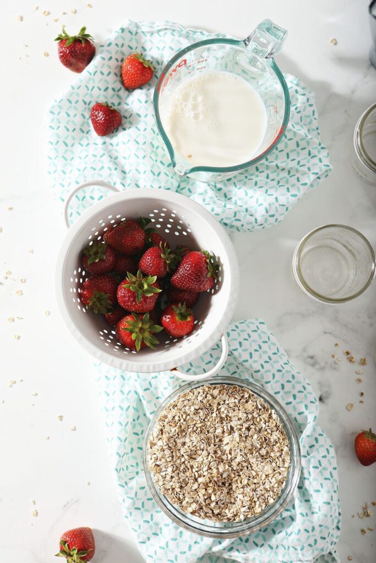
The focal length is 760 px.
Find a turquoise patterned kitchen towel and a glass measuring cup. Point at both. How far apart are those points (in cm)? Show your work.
Turquoise patterned kitchen towel: at (146, 143), depth ≈ 71.0 cm
Glass measuring cup: at (241, 66), depth ≈ 70.0 cm
Offset across the image ≈ 11.2 cm
Depth offset = 71.0 - 70.0 = 1.0 cm
Total distance = √(offset across the image² + depth offset²) = √(11.2² + 1.0²) = 11.2 cm
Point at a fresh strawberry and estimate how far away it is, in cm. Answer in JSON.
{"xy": [196, 272], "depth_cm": 62.5}
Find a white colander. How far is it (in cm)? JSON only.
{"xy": [175, 232], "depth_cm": 66.6}
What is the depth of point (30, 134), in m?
0.745
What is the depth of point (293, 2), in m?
0.747
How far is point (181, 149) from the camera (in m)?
0.688
